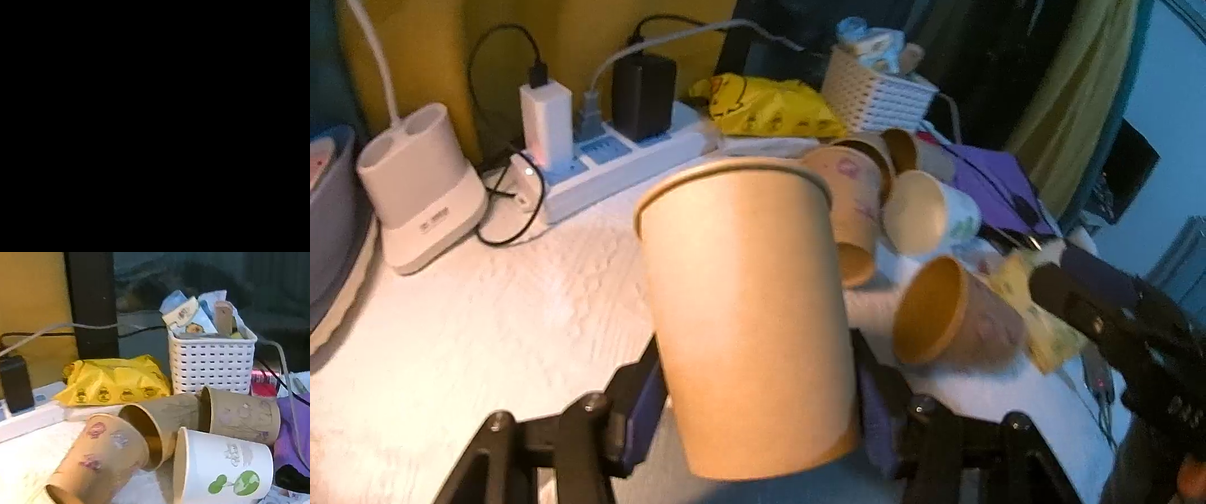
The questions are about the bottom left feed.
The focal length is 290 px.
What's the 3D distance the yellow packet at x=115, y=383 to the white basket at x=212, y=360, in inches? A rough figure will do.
About 5in.
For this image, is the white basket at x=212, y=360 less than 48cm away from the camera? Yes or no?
Yes.
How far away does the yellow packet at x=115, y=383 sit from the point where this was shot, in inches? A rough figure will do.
About 14in.
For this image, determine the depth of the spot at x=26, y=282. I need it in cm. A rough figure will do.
About 32cm.
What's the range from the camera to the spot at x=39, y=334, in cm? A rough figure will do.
About 33cm.
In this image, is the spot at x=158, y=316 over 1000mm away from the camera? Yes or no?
No.
